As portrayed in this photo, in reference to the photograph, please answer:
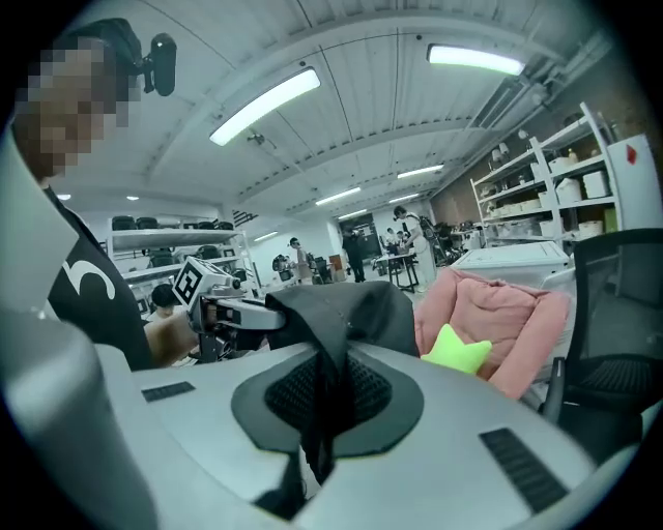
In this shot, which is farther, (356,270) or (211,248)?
(356,270)

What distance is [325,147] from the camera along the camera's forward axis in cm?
244.6

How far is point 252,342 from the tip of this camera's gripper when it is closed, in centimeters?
17.1

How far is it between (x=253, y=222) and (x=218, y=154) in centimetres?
343.5

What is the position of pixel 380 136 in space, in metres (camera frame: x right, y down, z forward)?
(0.829, -2.256, 2.253)

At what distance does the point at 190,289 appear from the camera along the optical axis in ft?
0.607

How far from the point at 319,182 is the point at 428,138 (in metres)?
2.732

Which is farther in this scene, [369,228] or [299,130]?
[369,228]

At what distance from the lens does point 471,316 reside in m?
0.499

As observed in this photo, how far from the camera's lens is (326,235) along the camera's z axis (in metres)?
5.140

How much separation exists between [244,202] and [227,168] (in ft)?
3.996

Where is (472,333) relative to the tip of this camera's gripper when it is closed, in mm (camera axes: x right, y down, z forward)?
(562, 229, 363)

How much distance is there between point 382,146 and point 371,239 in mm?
3006

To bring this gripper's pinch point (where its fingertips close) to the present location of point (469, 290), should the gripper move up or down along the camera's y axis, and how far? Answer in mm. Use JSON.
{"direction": "down", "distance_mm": 64}

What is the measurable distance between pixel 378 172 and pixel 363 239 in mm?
2215

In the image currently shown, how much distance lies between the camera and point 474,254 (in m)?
1.124

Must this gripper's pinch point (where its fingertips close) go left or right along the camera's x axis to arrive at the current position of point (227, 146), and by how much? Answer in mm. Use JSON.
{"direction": "left", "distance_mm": 1506}

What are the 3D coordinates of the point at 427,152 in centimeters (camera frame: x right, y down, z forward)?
(232.6, -276.1, 306.3)

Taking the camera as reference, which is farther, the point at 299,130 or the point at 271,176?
the point at 271,176

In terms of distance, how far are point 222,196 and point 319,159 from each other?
2119mm

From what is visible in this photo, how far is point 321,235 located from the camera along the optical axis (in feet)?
16.956

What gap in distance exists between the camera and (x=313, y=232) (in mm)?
5204

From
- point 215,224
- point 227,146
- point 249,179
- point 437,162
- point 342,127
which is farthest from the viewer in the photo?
point 437,162

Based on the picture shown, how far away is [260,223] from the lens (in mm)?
4935

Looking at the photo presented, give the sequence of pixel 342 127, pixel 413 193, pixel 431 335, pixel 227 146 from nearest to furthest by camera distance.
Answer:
pixel 431 335 < pixel 227 146 < pixel 342 127 < pixel 413 193

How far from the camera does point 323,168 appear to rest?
3.109 metres

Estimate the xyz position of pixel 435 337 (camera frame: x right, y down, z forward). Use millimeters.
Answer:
(505, 371, 652)
